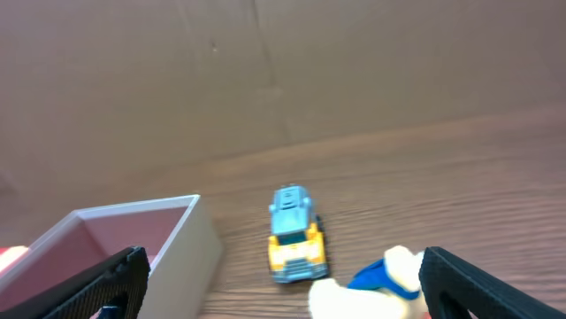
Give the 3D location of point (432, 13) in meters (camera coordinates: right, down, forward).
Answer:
(0.260, -0.246, 0.484)

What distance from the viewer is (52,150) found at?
735mm

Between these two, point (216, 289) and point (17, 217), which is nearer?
point (216, 289)

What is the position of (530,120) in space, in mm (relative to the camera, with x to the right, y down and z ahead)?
(430, -66, 489)

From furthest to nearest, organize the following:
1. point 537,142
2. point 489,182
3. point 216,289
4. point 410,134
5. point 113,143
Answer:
point 113,143
point 410,134
point 537,142
point 489,182
point 216,289

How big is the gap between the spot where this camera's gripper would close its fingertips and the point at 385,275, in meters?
0.153

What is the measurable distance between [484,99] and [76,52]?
830mm

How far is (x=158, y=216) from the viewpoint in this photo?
0.361 meters

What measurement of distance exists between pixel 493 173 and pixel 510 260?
0.522 feet

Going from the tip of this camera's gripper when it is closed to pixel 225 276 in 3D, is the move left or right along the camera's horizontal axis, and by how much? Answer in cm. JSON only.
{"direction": "left", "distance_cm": 6.6}

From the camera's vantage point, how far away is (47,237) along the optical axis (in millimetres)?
348

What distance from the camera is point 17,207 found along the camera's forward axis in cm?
70.6

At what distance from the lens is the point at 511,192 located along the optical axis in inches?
13.79

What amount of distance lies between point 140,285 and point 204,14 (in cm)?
55.1

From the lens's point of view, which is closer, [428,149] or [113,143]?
[428,149]

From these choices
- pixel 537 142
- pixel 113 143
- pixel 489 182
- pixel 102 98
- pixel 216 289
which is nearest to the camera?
pixel 216 289

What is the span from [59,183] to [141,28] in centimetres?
52.1

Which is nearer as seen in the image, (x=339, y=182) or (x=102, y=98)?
(x=339, y=182)

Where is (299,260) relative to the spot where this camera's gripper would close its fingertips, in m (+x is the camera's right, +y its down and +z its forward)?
(0.019, 0.068, 0.192)

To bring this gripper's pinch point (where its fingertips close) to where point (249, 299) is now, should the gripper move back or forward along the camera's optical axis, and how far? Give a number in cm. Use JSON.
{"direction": "forward", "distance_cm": 21.1}

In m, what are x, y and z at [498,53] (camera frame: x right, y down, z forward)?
(0.382, -0.184, 0.498)

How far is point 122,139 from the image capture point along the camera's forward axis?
691 mm

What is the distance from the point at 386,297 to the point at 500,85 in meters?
0.507

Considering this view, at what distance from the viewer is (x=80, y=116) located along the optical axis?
2.219ft

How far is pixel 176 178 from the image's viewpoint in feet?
2.076

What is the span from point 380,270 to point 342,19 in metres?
0.442

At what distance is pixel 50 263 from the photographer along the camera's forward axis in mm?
343
